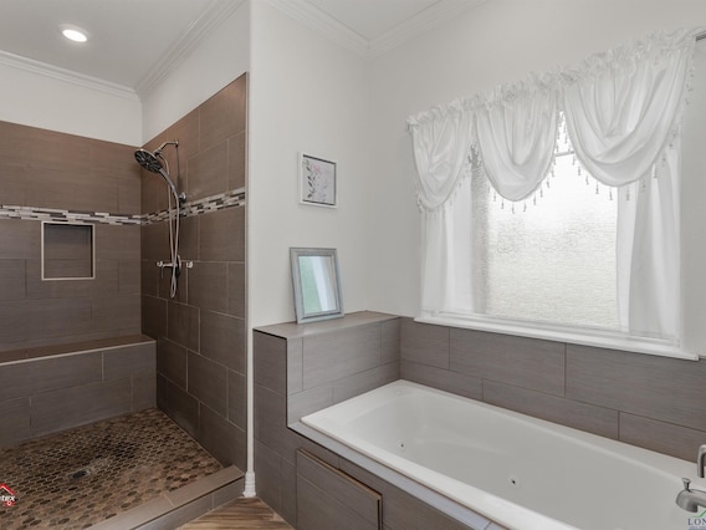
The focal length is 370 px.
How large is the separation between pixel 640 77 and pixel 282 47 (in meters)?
1.81

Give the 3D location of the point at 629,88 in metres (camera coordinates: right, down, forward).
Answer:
(1.17, -0.74, 1.60)

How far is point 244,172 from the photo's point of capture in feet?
6.89

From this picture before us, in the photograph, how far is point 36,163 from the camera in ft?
9.40

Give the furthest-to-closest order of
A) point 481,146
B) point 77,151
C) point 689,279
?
1. point 77,151
2. point 481,146
3. point 689,279

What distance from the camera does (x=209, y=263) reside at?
2.39 meters

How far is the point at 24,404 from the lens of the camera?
2507mm

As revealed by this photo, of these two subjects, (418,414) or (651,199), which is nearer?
(651,199)

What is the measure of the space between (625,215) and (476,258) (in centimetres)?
75

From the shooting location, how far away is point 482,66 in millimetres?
2126

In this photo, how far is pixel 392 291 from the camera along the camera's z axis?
103 inches

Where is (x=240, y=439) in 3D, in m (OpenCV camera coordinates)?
(-0.65, 1.00, 2.13)

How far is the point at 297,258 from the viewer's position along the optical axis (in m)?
2.28

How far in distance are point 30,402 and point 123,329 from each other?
34.1 inches

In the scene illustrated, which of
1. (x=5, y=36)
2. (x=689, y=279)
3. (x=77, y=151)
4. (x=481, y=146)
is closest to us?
(x=689, y=279)

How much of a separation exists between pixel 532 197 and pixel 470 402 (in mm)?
1183

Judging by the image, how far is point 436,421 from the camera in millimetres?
2169

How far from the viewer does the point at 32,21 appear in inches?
91.2

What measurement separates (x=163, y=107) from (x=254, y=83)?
1360 millimetres

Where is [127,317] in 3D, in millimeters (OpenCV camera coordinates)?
(-2024, 473, 3312)

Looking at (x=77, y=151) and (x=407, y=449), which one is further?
(x=77, y=151)

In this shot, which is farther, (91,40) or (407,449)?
(91,40)

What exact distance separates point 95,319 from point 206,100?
210 centimetres
